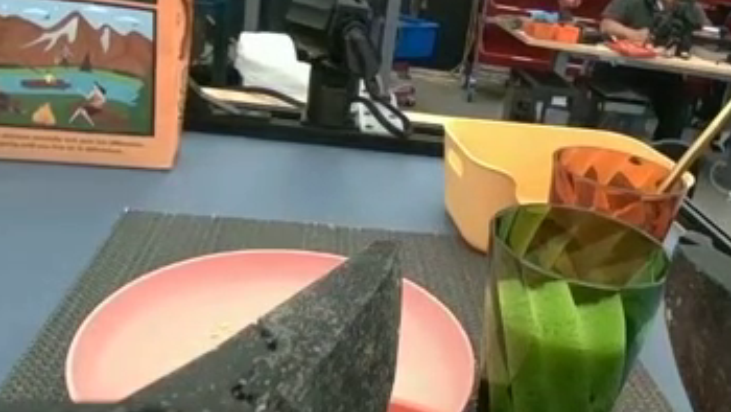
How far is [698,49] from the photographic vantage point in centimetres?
324.5

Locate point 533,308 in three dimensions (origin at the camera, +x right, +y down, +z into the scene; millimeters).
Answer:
(75, 45, 295)

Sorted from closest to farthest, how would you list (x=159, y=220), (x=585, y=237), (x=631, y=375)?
(x=585, y=237)
(x=631, y=375)
(x=159, y=220)

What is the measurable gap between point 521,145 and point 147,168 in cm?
33.7

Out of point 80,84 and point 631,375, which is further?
point 80,84

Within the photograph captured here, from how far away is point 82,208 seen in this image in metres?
0.541

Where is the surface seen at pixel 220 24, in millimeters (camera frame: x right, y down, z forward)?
(-568, -727, 2735)

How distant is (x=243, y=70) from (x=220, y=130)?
70.49 inches

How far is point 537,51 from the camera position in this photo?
11.679ft

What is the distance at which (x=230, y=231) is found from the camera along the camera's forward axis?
0.535 m

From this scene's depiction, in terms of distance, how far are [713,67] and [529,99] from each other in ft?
2.929

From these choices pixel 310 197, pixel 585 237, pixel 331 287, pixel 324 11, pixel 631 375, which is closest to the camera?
pixel 331 287

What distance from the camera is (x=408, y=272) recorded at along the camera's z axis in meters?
0.500

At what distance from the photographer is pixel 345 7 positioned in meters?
0.682

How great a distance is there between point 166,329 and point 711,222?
50.1cm

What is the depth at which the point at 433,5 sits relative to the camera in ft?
14.456

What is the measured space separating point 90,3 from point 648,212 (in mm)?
457

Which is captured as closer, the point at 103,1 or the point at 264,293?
the point at 264,293

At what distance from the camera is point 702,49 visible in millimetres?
3249

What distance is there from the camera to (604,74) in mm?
3138

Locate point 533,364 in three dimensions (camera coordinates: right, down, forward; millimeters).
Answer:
(76, 71, 301)

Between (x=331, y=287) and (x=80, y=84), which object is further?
(x=80, y=84)

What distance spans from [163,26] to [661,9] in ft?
10.866
